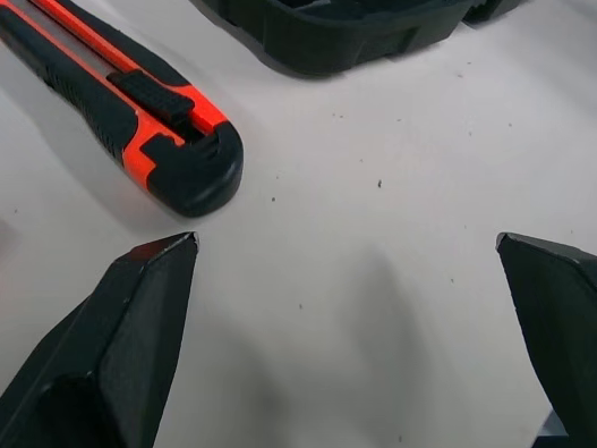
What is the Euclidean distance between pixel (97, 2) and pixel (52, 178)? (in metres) 0.094
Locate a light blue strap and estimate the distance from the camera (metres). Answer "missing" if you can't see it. missing
